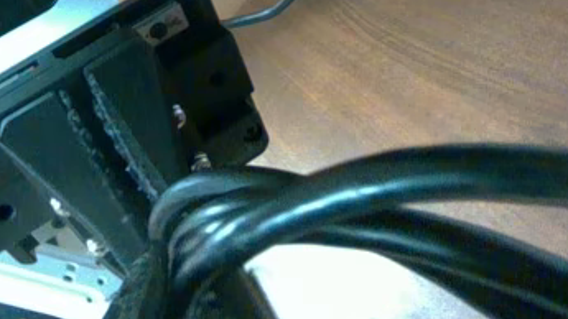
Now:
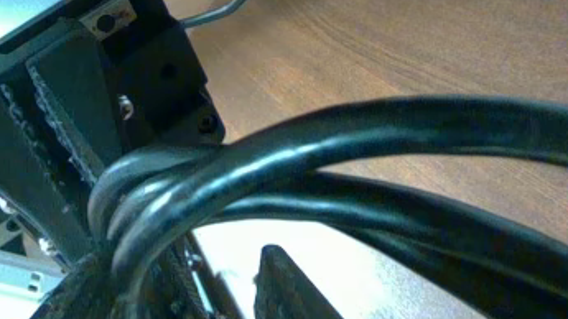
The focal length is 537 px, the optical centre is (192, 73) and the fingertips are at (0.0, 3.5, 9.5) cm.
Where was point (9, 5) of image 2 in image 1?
[64, 9]
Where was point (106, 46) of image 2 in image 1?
[159, 54]
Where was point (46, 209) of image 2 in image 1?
[102, 215]
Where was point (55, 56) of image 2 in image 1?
[112, 64]
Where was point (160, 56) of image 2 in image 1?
[210, 64]
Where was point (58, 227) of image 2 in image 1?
[113, 233]
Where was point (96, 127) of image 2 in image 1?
[153, 137]
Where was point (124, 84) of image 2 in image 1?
[175, 91]
